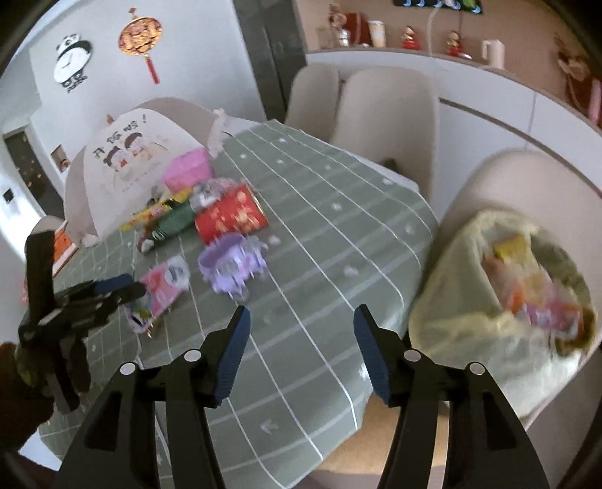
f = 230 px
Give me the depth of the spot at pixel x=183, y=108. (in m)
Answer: ~0.624 m
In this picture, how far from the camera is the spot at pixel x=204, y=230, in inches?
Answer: ~10.8 in
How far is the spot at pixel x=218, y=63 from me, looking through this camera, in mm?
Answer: ~1415 mm
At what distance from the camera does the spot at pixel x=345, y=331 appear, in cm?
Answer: ~20.8 cm
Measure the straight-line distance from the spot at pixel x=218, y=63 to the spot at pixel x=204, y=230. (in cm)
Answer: ~206.3 cm
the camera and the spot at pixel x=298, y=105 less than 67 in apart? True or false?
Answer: true
